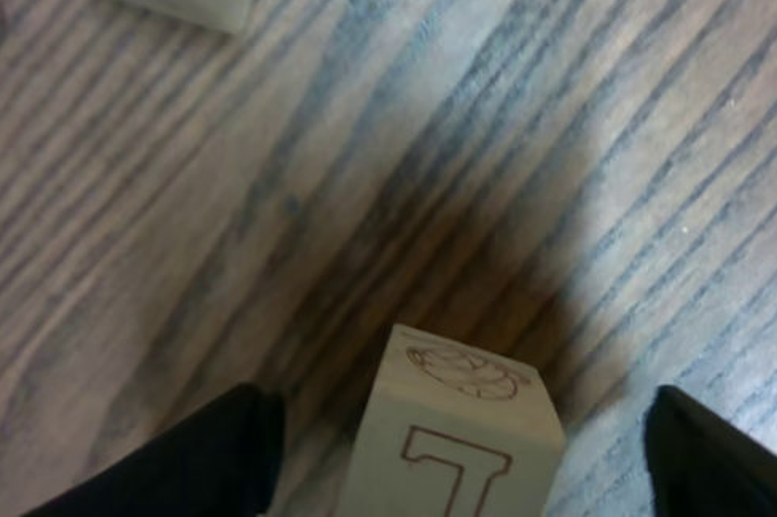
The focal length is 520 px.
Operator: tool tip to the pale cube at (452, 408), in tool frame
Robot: Right by 0.002 metres, up by 0.014 metres, back by 0.013 metres
